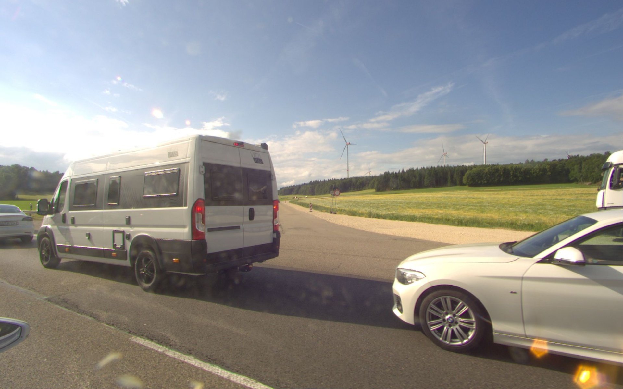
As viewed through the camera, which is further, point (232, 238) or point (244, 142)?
point (244, 142)

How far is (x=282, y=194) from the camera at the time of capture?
6.36 metres

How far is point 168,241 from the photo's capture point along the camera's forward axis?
4.99m

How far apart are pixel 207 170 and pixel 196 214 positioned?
0.65 metres

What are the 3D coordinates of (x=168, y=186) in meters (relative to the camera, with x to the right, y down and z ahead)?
(-2.46, -0.13, 5.47)

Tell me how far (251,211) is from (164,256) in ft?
5.00

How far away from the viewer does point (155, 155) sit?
5381 millimetres

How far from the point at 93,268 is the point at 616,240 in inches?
352

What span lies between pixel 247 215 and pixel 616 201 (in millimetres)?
15145

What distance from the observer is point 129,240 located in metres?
5.61

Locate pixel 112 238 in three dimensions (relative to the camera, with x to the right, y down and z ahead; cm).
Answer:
(-370, 80, 591)

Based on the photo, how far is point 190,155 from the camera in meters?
4.89

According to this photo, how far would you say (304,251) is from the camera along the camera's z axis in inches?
386

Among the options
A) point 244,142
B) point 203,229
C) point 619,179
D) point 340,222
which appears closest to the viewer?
point 203,229

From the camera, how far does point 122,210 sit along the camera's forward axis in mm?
5764

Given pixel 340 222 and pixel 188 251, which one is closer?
pixel 188 251

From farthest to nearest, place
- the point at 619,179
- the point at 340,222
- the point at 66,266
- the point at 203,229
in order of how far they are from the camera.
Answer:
the point at 340,222, the point at 619,179, the point at 66,266, the point at 203,229

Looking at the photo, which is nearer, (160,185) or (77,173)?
(160,185)

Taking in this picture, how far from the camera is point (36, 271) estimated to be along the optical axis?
6.95 metres

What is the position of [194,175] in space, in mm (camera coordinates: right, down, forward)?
(-1738, -270, 4764)

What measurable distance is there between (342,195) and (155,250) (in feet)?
115

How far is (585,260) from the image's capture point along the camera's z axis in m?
2.57

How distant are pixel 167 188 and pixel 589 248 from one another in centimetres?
560
